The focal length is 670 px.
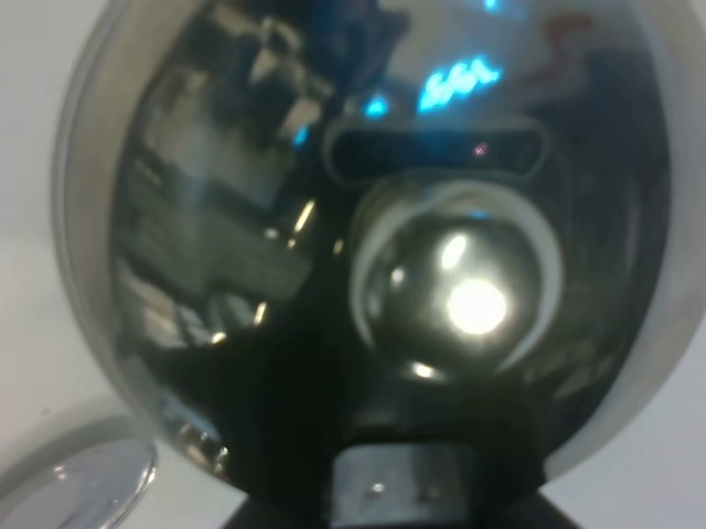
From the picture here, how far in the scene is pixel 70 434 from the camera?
249mm

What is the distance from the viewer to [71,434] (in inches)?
9.82

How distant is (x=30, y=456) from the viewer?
0.785 feet

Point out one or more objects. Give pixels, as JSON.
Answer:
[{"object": "stainless steel teapot", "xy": [221, 220]}]
